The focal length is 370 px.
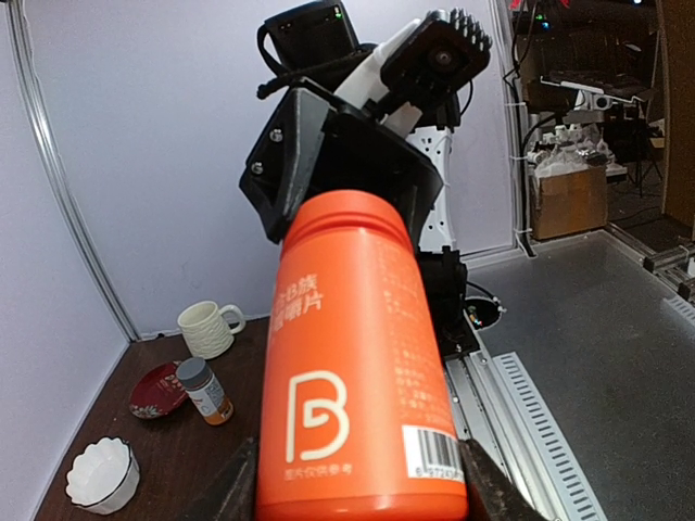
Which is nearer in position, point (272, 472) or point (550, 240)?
point (272, 472)

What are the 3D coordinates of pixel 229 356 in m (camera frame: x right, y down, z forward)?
(-0.254, 0.168, 0.684)

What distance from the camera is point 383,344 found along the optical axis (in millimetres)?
85

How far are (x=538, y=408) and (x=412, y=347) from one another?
1.431ft

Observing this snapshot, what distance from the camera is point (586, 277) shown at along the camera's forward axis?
2.104ft

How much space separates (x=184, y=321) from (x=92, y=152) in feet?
1.473

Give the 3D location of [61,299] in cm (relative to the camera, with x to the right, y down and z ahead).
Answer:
(-65.6, 6.0, 62.6)

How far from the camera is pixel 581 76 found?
49.2cm

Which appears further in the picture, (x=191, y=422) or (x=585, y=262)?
(x=585, y=262)

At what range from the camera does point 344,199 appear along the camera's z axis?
124 millimetres

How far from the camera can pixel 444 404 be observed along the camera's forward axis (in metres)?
0.083

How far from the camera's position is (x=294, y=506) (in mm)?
61

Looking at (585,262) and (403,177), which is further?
(585,262)

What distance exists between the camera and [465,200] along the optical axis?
75.9cm

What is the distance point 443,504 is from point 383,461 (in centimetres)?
1.6

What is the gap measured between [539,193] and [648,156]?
3.658m

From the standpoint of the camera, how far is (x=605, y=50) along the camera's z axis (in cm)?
263.0
